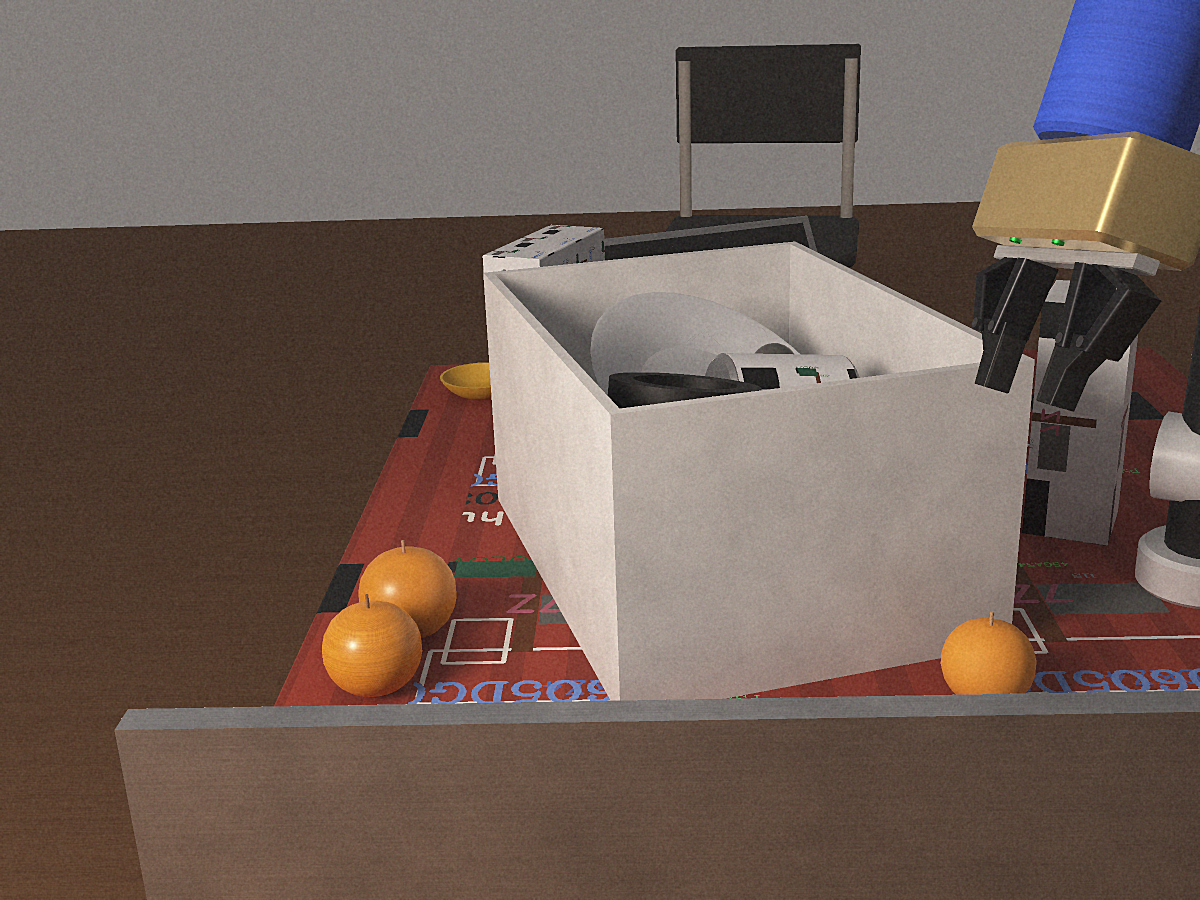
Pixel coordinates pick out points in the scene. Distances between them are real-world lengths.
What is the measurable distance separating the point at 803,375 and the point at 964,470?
16.6cm

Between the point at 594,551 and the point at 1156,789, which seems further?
the point at 594,551

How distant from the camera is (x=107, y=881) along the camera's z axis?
5.670 ft

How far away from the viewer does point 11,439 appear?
10.801 ft

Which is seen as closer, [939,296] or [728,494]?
[728,494]

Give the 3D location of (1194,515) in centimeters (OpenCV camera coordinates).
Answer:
(45.3, 5.0, 102.9)

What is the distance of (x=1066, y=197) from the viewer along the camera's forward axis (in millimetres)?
522

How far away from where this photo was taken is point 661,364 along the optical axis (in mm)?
1124

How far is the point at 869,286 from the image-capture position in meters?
1.120

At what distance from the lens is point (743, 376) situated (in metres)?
1.033

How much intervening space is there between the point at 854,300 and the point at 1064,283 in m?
0.178

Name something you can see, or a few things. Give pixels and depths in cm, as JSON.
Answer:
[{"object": "box", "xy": [1077, 444], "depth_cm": 112.5}]

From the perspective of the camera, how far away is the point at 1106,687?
0.936 meters

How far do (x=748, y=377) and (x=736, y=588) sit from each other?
0.194 m

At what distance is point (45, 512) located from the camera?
2.861 meters

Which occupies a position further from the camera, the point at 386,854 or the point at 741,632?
the point at 741,632

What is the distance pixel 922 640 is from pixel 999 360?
0.437m

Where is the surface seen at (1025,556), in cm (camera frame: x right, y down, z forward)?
(35.6, 8.9, 113.1)
